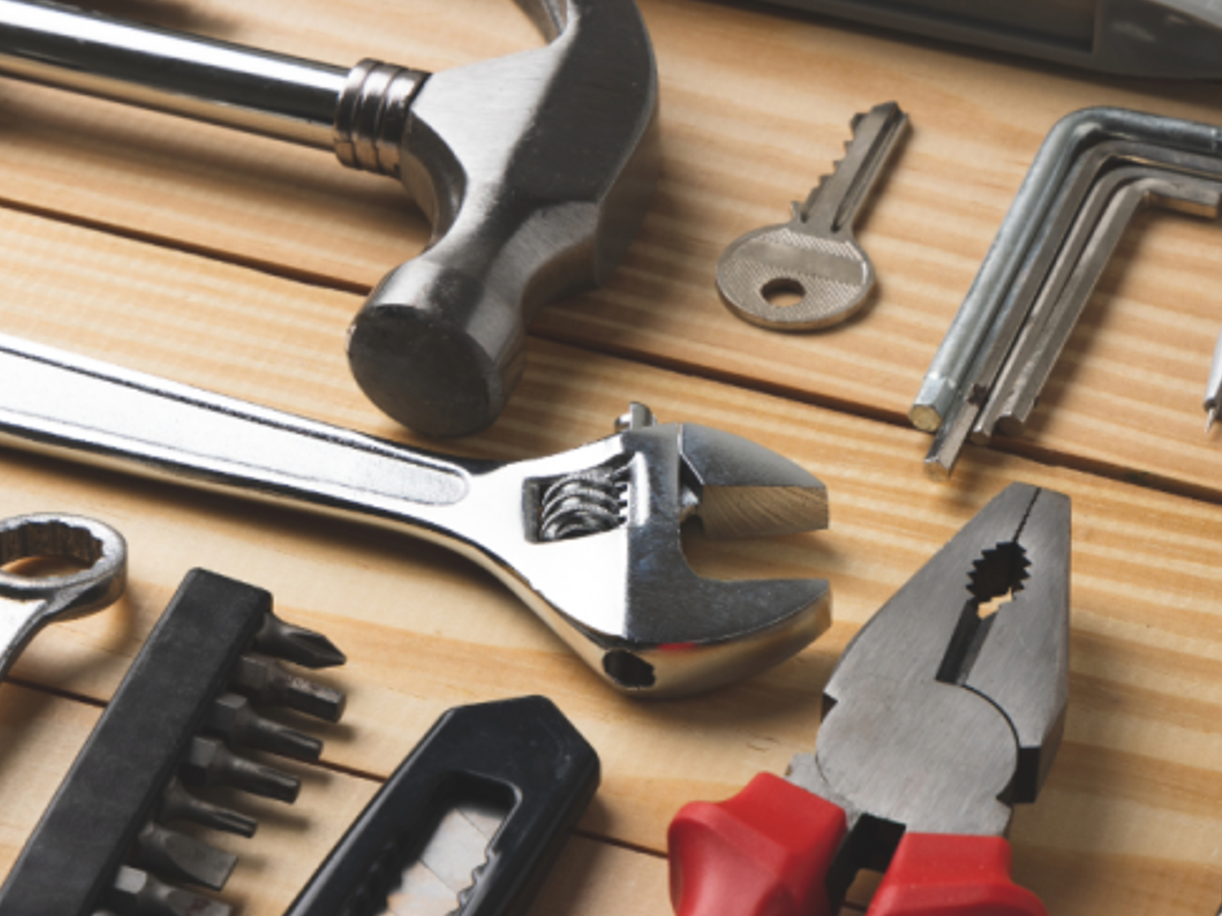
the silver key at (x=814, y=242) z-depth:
47.0 centimetres.
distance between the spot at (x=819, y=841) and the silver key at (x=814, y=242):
15.2 centimetres.
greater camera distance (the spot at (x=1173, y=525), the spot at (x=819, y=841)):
The spot at (x=1173, y=525).
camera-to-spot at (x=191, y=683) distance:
38.2 centimetres.
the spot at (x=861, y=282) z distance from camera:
46.3 centimetres.
